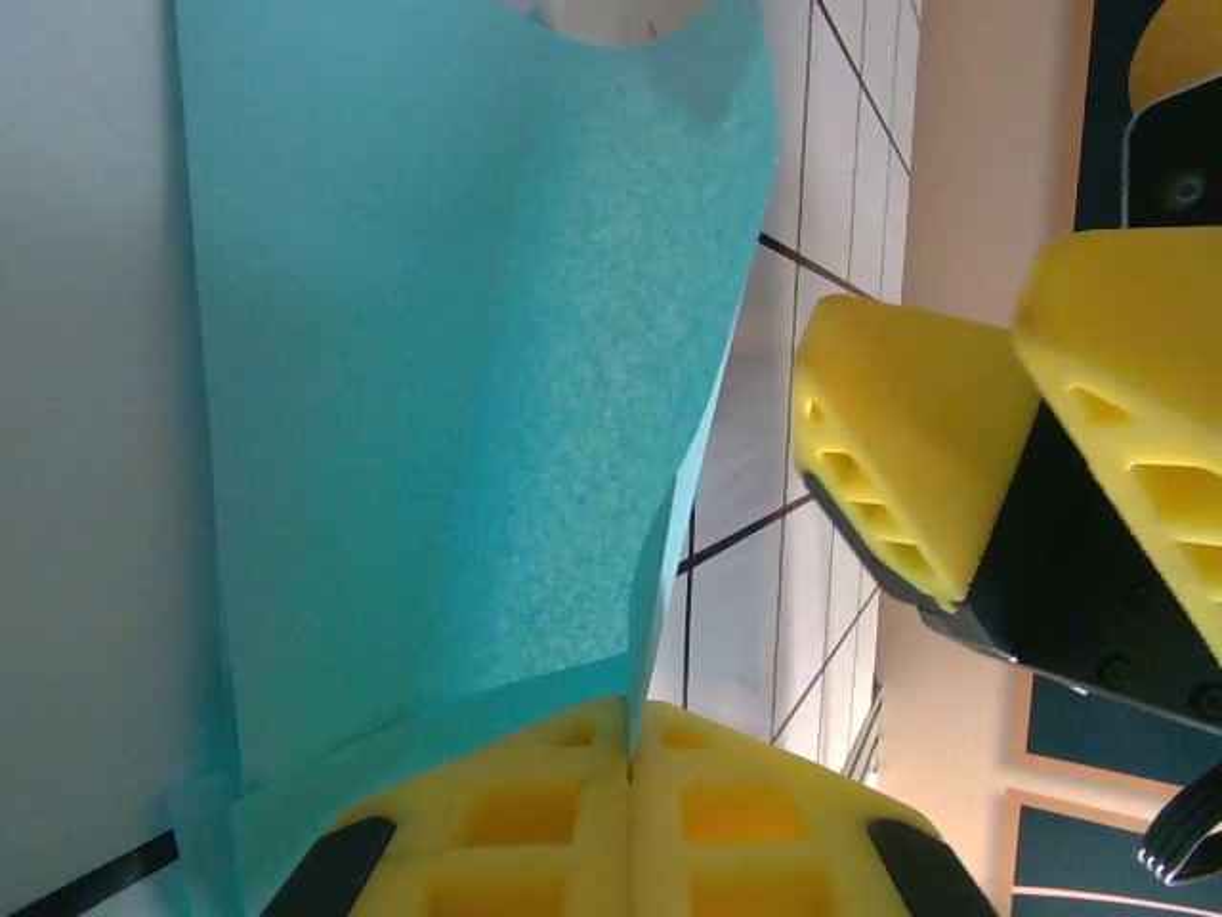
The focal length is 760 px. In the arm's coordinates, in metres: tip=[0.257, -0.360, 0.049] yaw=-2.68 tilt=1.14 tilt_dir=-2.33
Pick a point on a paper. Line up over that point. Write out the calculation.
Paper: at (478, 224)
Where the gripper would land: (382, 678)
Gap right in the image ≈ 0.024 m
Gap up in the image ≈ 0.067 m
Image right, in the arm's axes = (cos(yaw), sin(yaw)) = (cos(-2.68), sin(-2.68)) = (-0.895, -0.445)
Image up, in the arm's axes = (-sin(yaw), cos(yaw)) = (0.445, -0.895)
Move = gap right × image right + gap up × image up = 0.024 × (-0.895, -0.445) + 0.067 × (0.445, -0.895) = (0.008, -0.071) m
Target = tip + move = (0.257, -0.360) + (0.008, -0.071) = (0.265, -0.431) m
Distance to move = √(0.008² + (-0.071)²) = 0.071 m
Lined up before the move (within 0.02 m)? 0.071 ≥ 0.02, so no
